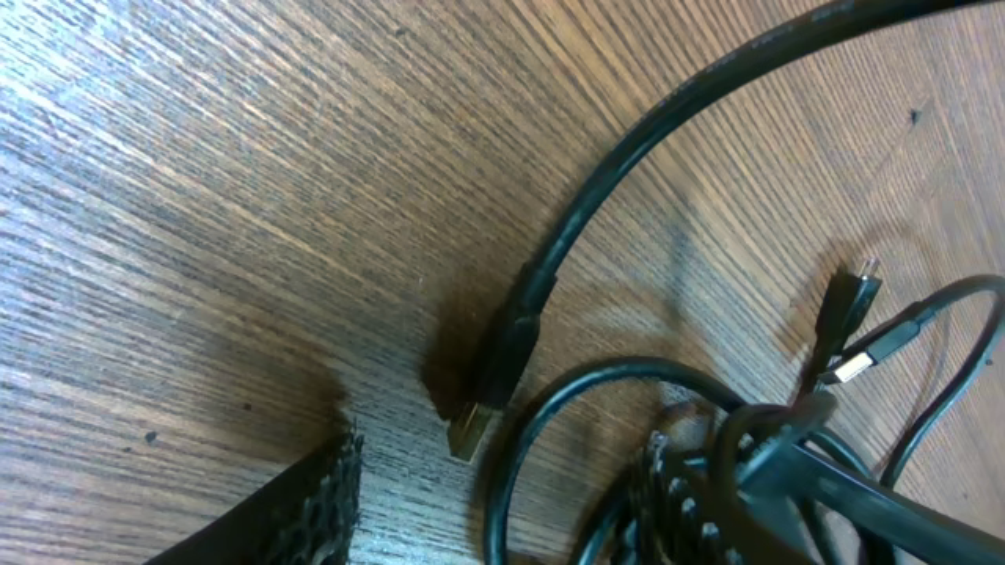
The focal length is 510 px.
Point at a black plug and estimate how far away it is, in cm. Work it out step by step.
Position in the image: (507, 342)
Endpoints: (455, 455), (540, 271)
Size in pixels = √((540 - 455)² + (455 - 271)²) = 203 px
True size ≈ 4.4 cm
Depth = focal length · true size / size in pixels = 510 · 4.4 / 203 = 11.1 cm
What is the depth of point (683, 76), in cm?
11.9
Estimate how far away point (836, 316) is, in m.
0.17
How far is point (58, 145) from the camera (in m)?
0.07
